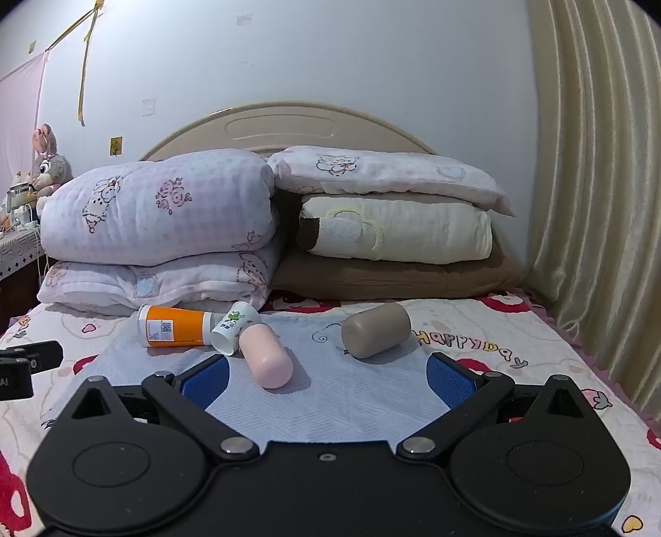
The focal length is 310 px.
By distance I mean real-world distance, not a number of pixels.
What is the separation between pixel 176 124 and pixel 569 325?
1.790 meters

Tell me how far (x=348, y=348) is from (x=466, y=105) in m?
1.110

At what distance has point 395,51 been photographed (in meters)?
0.931

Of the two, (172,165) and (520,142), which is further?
(520,142)

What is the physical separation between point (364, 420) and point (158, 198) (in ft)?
1.866

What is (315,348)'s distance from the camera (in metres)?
0.548

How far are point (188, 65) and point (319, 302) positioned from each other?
113.9 cm

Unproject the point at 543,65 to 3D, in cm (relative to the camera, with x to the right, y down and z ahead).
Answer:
(93.5, -96.2, 82.2)

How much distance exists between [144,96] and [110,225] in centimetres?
89.2

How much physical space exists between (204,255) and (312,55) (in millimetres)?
911

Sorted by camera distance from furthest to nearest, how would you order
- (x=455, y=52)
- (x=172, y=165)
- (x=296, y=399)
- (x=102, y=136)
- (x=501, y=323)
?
(x=102, y=136) > (x=455, y=52) > (x=501, y=323) > (x=172, y=165) > (x=296, y=399)

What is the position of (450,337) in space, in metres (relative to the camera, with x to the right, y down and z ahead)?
(0.259, 0.110, 0.616)

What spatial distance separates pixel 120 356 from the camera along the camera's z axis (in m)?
0.479

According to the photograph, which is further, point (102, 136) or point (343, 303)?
point (102, 136)

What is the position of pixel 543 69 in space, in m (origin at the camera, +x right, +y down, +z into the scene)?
(0.935, -0.945, 0.828)

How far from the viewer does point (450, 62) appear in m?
0.936

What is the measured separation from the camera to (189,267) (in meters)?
0.624

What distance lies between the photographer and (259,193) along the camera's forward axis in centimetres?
59.7

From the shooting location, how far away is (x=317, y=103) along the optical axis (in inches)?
38.62

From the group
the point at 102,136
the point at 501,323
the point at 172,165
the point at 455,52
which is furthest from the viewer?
the point at 102,136

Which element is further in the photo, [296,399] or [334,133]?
[334,133]

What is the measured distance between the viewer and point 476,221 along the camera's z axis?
710 mm

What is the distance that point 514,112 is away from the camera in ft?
3.295
